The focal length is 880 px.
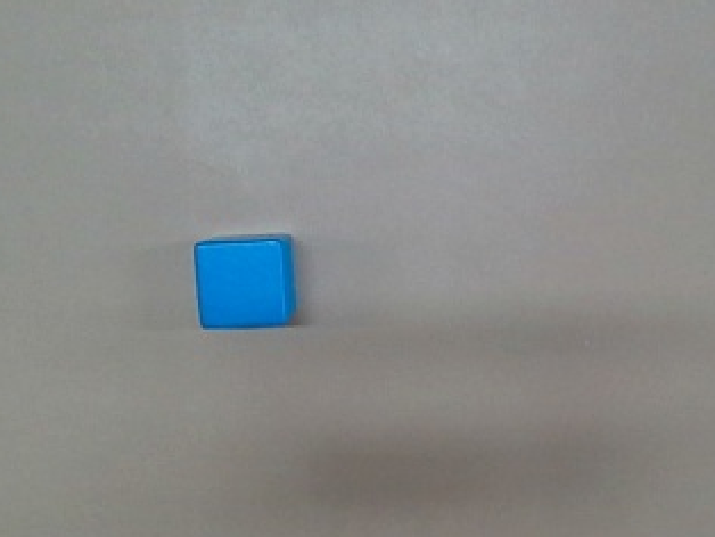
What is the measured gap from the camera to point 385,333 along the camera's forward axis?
55.1 cm

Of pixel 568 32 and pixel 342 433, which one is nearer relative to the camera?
pixel 568 32

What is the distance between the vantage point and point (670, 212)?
532 millimetres

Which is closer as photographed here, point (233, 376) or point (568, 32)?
point (568, 32)

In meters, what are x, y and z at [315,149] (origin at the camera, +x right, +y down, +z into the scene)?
(-0.024, -0.071, 0.541)

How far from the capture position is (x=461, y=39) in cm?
52.9

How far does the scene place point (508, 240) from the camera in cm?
54.0

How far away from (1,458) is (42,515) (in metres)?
0.045

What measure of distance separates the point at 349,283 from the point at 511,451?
149mm

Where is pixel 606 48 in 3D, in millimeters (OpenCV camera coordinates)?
(149, -130, 524)

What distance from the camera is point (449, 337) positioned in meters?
0.549

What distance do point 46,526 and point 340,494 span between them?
0.193m

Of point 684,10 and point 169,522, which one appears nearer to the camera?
point 684,10

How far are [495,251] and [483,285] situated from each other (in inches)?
0.88

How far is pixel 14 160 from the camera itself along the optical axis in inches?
21.76

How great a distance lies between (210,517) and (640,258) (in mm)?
321

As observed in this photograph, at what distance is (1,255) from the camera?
1.837ft

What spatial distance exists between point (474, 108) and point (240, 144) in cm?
14.3

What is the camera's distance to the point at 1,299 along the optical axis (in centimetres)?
56.3

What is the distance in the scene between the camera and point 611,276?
0.538m

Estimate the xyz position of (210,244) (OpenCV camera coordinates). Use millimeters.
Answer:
(-82, -13, 510)
